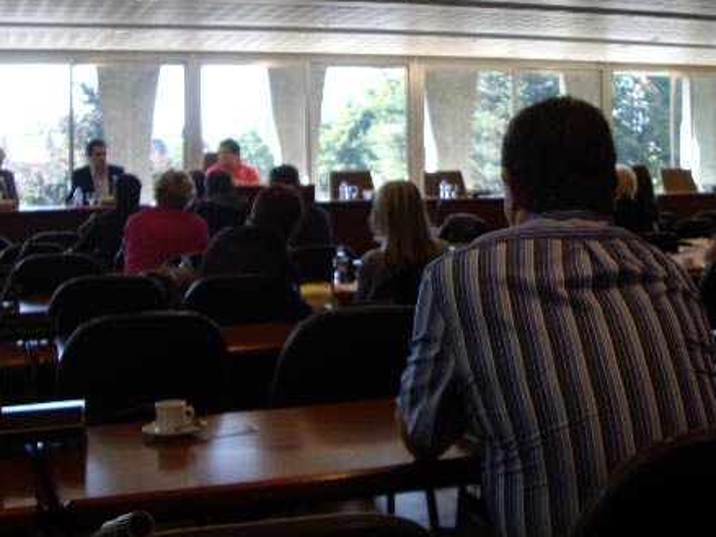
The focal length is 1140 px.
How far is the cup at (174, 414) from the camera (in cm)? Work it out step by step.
Opposite edges: (154, 415), (195, 415)
True size ~ 8.4 cm
Size in the image = 195 - 154 = 41 px
Depth = focal length * true size / size in the image = 1140 * 8.4 / 41 = 233.6 cm
